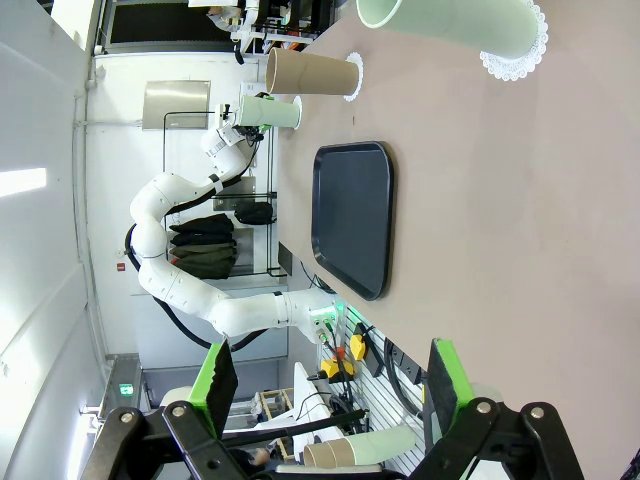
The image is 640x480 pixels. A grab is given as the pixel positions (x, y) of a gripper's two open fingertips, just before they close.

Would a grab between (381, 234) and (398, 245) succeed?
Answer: Yes

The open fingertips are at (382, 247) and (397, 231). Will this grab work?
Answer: No

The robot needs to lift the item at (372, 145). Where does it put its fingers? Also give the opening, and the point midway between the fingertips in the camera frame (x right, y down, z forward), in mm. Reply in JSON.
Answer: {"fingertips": [[381, 228], [401, 229]], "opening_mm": 57, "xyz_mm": [106, -37, 544]}

